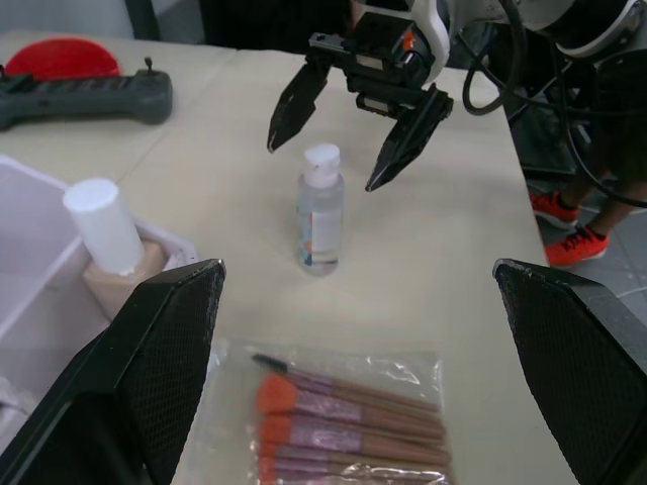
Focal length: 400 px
Operator: quick check: point (x=402, y=79) or point (x=633, y=333) closer to cam?
Robot: point (x=633, y=333)
Operator: I'm wondering how far point (x=633, y=333) is from point (x=335, y=182). A rough figure will do. Say it as you would aloud.
Robot: twenty centimetres
Operator: Identify the one closer to the camera: point (x=335, y=182) or point (x=105, y=221).
Robot: point (x=105, y=221)
Operator: Quick check: how far is point (x=606, y=66) from point (x=105, y=221)? A rough figure will do. Say it as you would aloud.
Robot: thirty-seven centimetres
Operator: Can you estimate how far point (x=623, y=323) is from point (x=246, y=358)? A rough figure will do. Say it as you would aloud.
Robot: twenty-two centimetres
Operator: Report the depth value at point (x=606, y=66). A rough figure will do. Say it as you would aloud.
Robot: thirty-one centimetres
Operator: I'm trying to figure out if point (x=246, y=358) or point (x=623, y=323) is closer to the camera. Which?
Robot: point (x=623, y=323)
